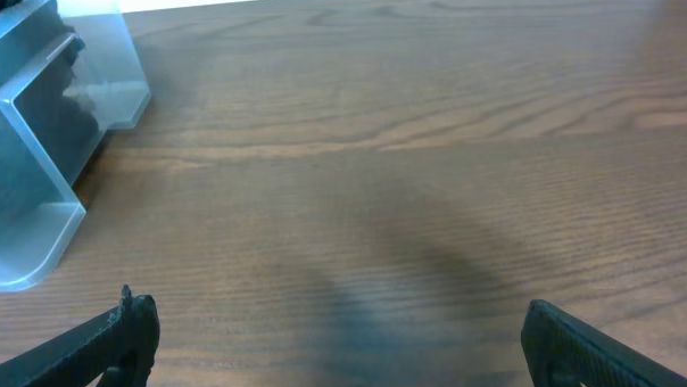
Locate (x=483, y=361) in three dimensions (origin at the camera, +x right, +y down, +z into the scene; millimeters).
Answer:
(77, 92, 203)

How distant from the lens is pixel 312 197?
290 millimetres

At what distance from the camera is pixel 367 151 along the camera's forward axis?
320mm

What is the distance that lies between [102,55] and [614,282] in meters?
0.43

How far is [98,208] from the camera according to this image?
0.30 m

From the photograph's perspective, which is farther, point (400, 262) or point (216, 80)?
point (216, 80)

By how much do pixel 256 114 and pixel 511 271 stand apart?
0.27 m

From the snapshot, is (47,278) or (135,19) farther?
(135,19)

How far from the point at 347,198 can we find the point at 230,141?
0.433 ft

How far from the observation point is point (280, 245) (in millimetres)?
262

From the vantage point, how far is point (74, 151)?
30.5 cm

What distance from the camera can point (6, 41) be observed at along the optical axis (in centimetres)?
23.2

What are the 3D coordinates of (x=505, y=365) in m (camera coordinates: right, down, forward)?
(0.088, 0.094, 0.201)

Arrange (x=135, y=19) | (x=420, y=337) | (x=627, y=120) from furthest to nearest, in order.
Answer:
(x=135, y=19), (x=627, y=120), (x=420, y=337)

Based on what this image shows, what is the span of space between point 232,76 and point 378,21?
0.677ft

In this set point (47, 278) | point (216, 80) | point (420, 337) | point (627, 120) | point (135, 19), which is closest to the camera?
point (420, 337)

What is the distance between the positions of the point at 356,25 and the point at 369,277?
0.36 meters

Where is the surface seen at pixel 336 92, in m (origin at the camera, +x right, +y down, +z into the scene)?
(-0.008, -0.104, 0.381)

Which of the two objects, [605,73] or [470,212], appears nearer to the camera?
[470,212]

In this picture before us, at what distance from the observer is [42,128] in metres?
0.26

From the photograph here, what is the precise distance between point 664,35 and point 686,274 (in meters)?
0.33

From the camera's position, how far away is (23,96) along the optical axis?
0.788ft

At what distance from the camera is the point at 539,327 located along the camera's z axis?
89 mm
